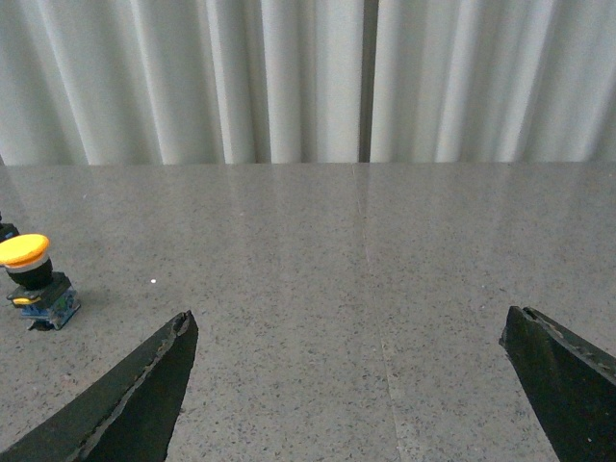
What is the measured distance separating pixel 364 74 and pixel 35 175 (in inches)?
22.93

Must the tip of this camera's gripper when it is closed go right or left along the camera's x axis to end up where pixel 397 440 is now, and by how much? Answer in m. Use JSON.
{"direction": "right", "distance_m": 0.048}

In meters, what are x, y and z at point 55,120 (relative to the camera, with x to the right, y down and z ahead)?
(-0.470, -0.214, 0.705)

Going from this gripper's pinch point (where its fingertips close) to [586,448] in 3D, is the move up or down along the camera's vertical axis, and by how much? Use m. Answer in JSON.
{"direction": "down", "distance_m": 0.020}

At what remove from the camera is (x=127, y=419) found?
0.068 m

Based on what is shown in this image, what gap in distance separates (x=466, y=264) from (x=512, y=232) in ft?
0.337

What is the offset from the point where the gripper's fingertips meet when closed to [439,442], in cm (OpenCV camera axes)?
(7.4, 10.7, 13.8)

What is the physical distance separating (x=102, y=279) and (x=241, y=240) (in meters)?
0.151

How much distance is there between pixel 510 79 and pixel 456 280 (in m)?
0.437

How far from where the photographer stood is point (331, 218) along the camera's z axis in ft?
1.633

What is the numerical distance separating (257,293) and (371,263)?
0.126 meters

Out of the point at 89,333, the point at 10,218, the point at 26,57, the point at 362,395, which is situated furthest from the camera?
the point at 26,57

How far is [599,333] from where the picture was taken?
317 millimetres

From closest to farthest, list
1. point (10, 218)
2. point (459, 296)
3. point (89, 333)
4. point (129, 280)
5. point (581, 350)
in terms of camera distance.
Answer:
point (581, 350)
point (89, 333)
point (459, 296)
point (129, 280)
point (10, 218)

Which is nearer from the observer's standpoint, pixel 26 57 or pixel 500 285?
pixel 500 285

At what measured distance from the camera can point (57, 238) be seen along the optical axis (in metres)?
0.463

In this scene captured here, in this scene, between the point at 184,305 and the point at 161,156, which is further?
the point at 161,156

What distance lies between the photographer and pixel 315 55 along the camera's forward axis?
62.5 centimetres

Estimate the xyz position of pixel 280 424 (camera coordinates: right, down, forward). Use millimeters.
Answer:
(-18, 124, 250)

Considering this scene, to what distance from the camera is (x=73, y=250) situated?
43.8cm

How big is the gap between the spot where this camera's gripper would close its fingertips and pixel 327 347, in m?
0.217

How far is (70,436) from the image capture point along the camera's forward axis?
2.36 inches

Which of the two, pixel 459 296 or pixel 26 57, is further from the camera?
pixel 26 57

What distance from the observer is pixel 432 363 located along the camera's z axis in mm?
292

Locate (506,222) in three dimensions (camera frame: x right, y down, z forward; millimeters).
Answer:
(252, -16, 484)

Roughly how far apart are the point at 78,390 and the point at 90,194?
15.00 inches

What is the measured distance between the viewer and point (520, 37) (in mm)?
597
